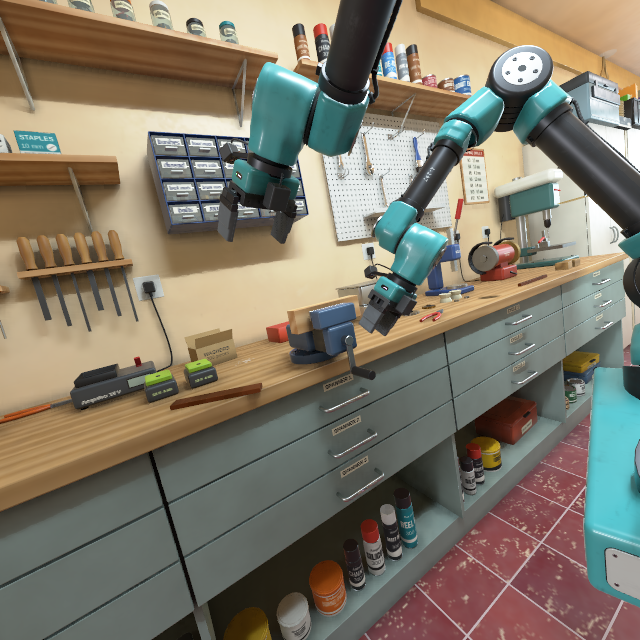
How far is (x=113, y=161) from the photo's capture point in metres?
0.886

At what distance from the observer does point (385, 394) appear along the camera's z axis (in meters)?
0.923

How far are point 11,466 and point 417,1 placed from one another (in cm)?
264.1

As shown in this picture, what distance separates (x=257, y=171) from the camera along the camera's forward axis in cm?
43.8

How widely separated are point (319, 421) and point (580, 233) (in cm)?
251.3

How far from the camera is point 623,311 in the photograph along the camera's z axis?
199.1cm

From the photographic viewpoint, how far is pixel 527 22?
91.10 inches

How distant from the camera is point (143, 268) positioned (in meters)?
1.087

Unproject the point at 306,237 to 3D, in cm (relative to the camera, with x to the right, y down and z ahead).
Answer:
(-6.3, -38.7, 142.3)

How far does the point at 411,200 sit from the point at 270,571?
4.348ft

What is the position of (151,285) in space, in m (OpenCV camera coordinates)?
(-0.599, -0.123, 1.079)

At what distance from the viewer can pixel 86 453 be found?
533 millimetres

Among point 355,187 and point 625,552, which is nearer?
point 625,552

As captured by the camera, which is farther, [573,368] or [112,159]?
[573,368]

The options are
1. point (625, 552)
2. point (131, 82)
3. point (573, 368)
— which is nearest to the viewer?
point (625, 552)

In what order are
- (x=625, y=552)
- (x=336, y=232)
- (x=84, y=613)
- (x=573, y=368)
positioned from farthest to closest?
(x=573, y=368), (x=336, y=232), (x=84, y=613), (x=625, y=552)

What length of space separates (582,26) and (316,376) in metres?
3.814

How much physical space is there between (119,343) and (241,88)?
1.112 metres

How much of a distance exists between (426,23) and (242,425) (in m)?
2.422

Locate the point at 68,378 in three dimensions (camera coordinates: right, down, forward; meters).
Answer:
(-0.818, 0.190, 0.987)

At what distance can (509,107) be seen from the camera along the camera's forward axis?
1.970 ft

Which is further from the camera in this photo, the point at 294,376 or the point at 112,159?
the point at 112,159

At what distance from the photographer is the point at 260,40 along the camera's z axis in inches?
50.62
